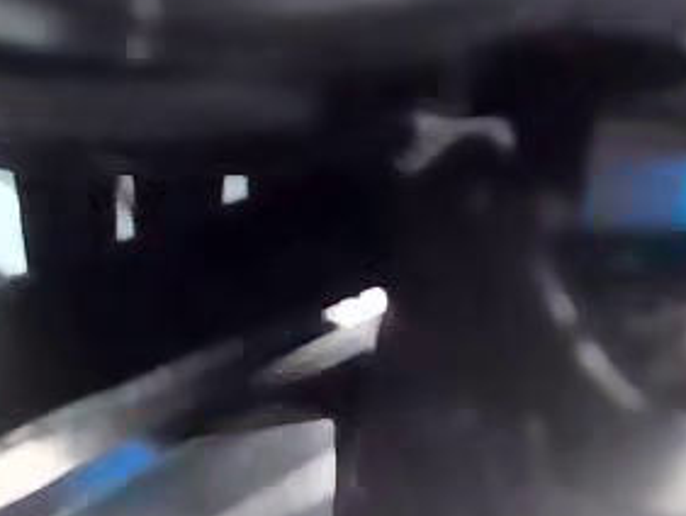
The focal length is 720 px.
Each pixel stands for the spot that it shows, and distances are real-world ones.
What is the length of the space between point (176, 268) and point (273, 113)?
0.036m

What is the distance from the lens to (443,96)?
0.191 ft

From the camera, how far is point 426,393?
0.071 meters

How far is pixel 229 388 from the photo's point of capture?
8.4cm

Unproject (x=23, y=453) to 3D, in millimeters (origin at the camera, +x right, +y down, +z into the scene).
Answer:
(-34, 21, 72)

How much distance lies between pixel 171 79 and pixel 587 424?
40mm

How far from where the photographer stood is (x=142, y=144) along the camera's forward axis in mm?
60

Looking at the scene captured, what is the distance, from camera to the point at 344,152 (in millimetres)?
63

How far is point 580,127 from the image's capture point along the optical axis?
56mm

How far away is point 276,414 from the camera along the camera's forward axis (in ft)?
0.304

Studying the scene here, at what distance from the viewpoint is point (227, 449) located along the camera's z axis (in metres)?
0.090

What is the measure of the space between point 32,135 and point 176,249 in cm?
3.3

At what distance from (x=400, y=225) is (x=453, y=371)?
0.015 m

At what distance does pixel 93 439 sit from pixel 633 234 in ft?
0.186

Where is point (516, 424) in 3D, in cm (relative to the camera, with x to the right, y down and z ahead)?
(1.4, 1.4, 6.3)

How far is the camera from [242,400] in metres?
0.087

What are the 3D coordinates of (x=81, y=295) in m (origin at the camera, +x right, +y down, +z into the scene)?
(-0.031, 0.004, 0.083)

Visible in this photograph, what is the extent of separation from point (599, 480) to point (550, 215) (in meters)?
0.021
